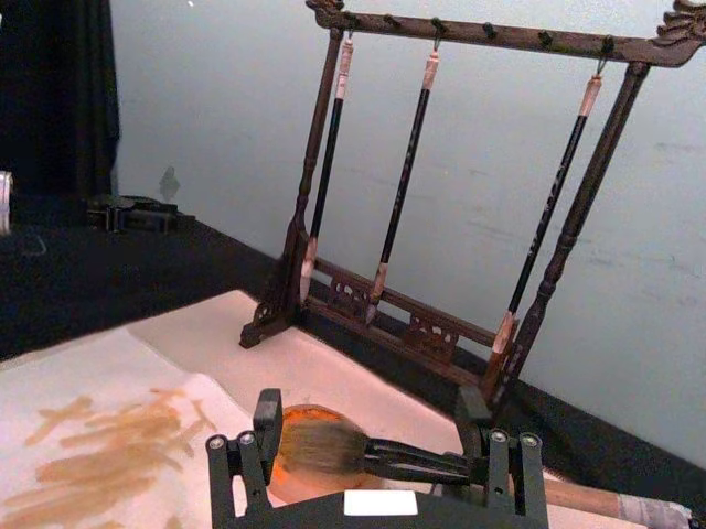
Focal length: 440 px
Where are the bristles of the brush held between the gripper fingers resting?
The bristles are resting in a round dish with an orange interior.
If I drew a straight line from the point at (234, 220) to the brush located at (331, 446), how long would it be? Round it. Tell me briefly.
Estimated: 55 centimeters.
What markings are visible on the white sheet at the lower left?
The sheet bears uneven, streaky strokes of a brownish-orange colour.
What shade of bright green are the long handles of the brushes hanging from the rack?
They are not green; they are black.
